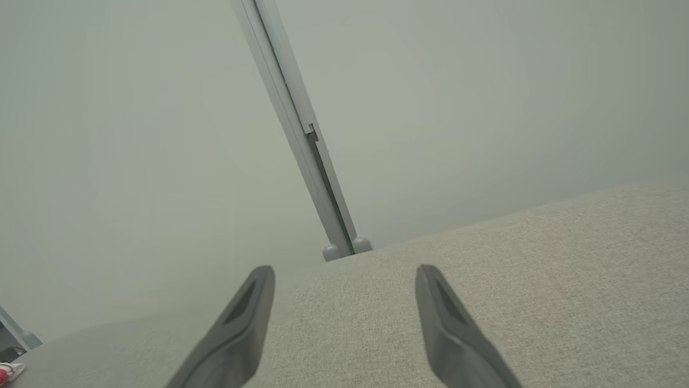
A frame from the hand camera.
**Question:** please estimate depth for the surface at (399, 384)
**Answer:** 0.232 m

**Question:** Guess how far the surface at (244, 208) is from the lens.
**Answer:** 0.785 m

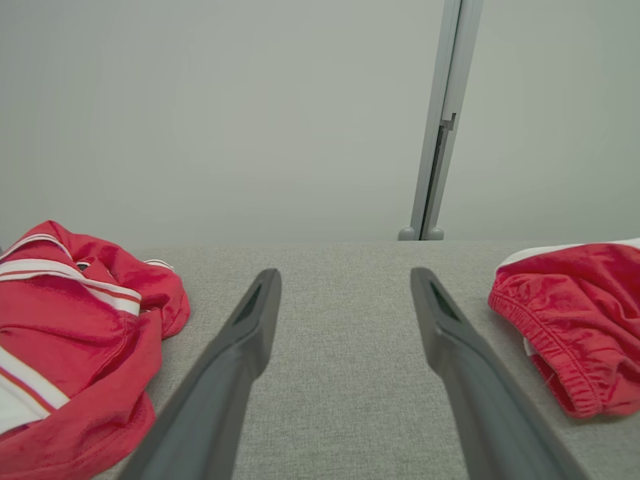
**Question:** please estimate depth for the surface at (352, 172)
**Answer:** 0.729 m

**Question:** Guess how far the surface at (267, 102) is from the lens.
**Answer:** 0.662 m

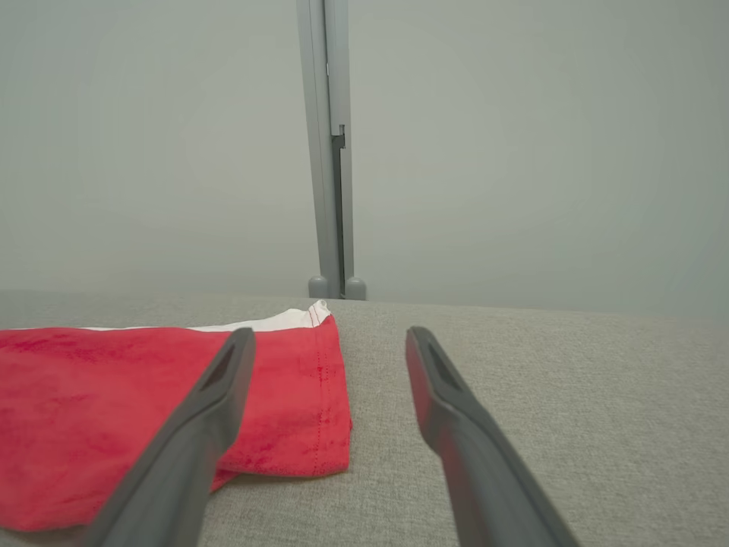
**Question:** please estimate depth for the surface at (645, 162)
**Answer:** 0.582 m

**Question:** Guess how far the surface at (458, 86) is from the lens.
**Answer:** 0.569 m

